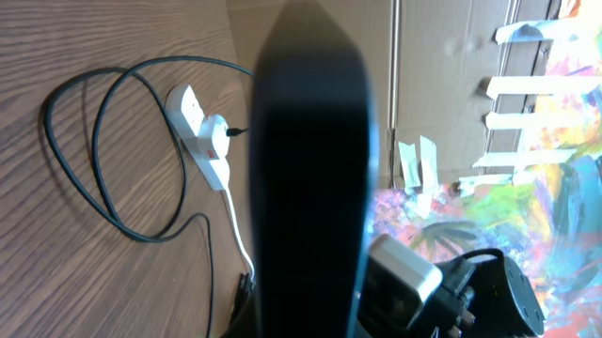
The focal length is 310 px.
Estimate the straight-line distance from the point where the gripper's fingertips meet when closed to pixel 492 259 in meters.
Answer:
0.204

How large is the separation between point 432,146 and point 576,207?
0.645 m

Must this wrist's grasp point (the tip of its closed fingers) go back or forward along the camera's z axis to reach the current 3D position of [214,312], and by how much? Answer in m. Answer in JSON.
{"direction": "back", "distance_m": 0.033}

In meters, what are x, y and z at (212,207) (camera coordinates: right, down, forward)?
(-0.161, 0.069, 0.547)

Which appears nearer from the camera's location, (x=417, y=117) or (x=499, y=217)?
(x=417, y=117)

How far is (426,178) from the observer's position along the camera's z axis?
1057 mm

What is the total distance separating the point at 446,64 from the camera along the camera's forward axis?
86.5 centimetres

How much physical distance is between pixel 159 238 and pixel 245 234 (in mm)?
384

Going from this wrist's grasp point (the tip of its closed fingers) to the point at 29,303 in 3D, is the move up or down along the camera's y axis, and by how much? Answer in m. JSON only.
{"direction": "down", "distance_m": 0.056}

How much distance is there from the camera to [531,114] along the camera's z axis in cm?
94.5

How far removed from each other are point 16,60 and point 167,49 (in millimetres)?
246

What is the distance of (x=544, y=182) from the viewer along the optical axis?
1.076 meters

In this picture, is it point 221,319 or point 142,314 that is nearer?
point 221,319

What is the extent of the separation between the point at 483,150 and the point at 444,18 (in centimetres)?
45.3

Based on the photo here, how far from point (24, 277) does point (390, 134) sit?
3.010 feet

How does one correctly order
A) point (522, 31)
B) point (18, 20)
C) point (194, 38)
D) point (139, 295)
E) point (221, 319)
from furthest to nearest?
1. point (522, 31)
2. point (194, 38)
3. point (139, 295)
4. point (18, 20)
5. point (221, 319)

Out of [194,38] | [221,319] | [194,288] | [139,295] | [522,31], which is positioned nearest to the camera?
[221,319]

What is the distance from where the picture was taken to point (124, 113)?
1.059 feet

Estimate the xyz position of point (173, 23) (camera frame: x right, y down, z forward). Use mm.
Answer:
(-195, -222, 461)

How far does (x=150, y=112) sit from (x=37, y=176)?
0.573 ft

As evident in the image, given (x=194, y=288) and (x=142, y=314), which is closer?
(x=142, y=314)

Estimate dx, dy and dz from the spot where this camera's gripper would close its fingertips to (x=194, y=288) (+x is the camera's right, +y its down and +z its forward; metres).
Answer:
(-0.156, 0.141, 0.349)

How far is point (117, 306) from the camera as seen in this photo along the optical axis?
0.282 metres

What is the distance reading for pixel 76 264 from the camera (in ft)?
0.796

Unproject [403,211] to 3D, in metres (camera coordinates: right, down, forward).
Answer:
(0.379, 0.157, 1.134)

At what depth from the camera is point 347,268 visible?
5.4cm

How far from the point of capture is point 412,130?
96.6 centimetres
